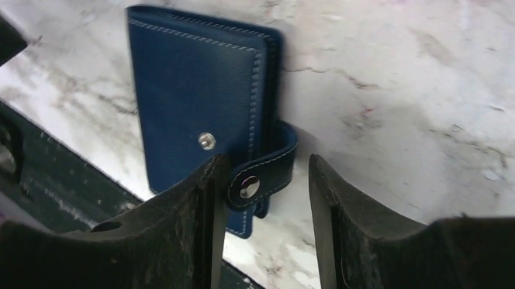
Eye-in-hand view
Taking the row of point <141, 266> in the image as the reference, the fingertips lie above it.
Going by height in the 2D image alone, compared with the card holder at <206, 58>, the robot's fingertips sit lower.
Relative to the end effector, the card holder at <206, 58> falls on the left.
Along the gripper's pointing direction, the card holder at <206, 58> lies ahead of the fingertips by 26 millimetres.
